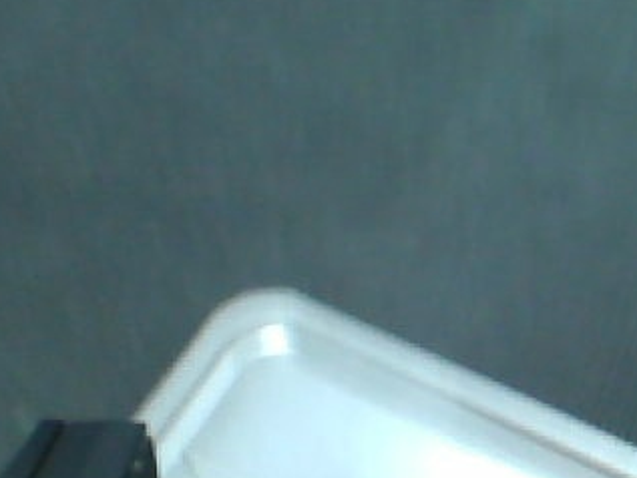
The spot at 354,302 closer than 0.37 m to the lens? Yes.
Which is further off, the spot at 505,31 or the spot at 551,404? The spot at 505,31.
Is it the case that the spot at 105,109 is closer to the camera than the spot at 107,360? No.
From this vantage point, how far off is the spot at 328,366? 0.249 m.
